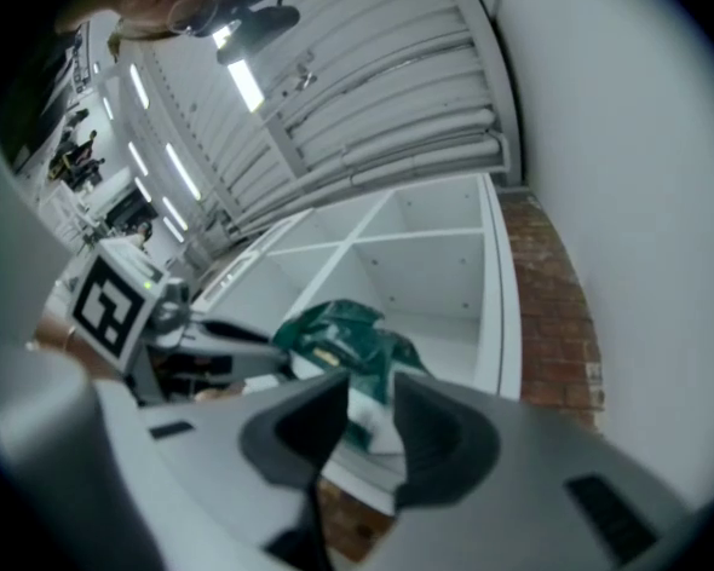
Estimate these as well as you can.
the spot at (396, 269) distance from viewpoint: 38.0 cm
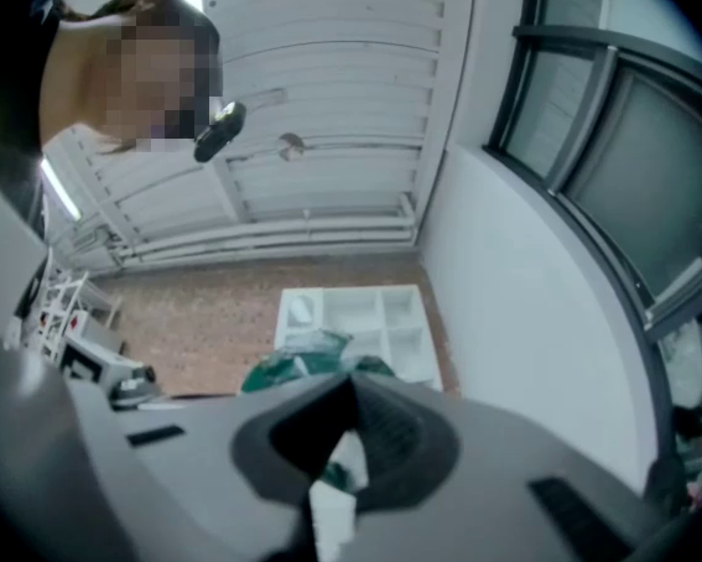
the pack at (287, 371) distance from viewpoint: 15.4 cm
